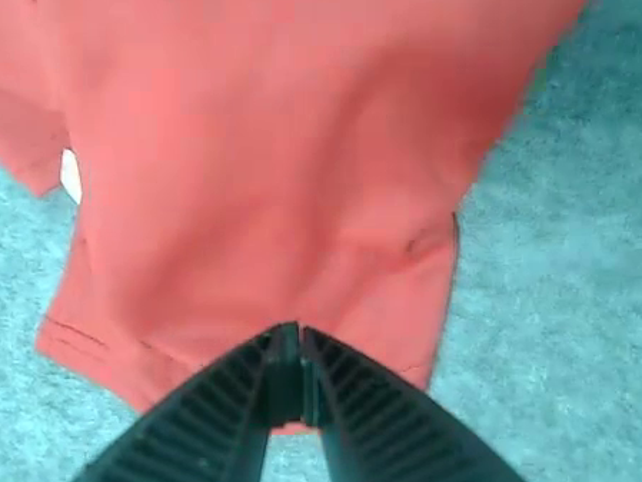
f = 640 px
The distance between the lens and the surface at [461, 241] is 23.1 centimetres.
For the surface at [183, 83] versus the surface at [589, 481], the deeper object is the surface at [589, 481].
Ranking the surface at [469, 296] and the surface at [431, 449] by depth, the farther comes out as the surface at [469, 296].
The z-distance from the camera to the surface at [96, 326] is 25.3 centimetres.
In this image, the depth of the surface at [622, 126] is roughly 21.5 centimetres.
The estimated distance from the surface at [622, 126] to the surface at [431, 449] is 16.4 centimetres.
